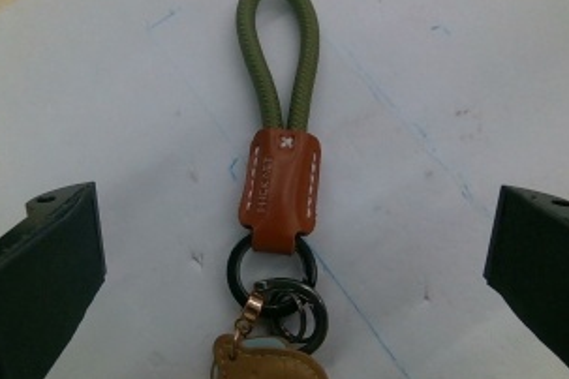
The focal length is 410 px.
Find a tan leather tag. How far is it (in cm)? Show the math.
Position in the image: (282, 177)
Endpoints: (273, 253), (284, 129)
Size in the image = sqrt((284 - 273)^2 + (253 - 129)^2) = 124 px
True size ≈ 3.9 cm
Depth = focal length * true size / size in the image = 410 * 3.9 / 124 = 12.9 cm
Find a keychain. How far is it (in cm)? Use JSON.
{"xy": [265, 368], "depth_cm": 11.6}
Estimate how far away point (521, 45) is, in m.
0.150
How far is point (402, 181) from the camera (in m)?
0.139
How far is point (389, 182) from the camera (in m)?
0.139
